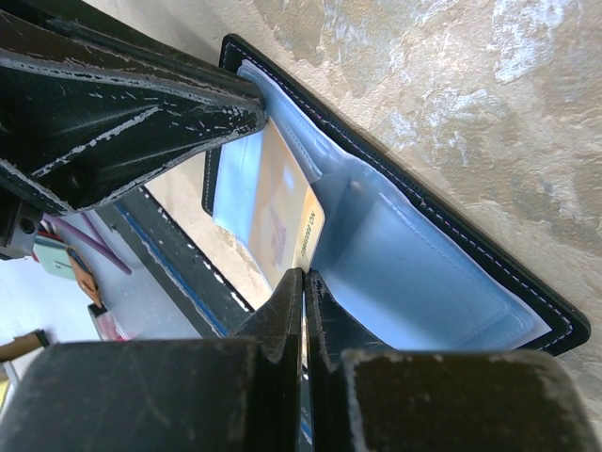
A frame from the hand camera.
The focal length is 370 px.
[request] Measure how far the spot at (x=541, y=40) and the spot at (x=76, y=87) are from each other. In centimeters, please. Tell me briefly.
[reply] Approximately 12.3 cm.
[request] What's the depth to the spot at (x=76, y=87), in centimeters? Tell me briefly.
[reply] 10.8 cm.
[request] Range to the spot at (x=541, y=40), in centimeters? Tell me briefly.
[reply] Estimated at 8.0 cm.
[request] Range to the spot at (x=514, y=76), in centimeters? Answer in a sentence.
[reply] The depth is 8.6 cm.
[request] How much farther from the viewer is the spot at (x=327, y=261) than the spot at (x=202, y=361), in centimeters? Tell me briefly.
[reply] Approximately 11.9 cm.
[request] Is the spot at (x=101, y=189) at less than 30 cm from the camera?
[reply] Yes.
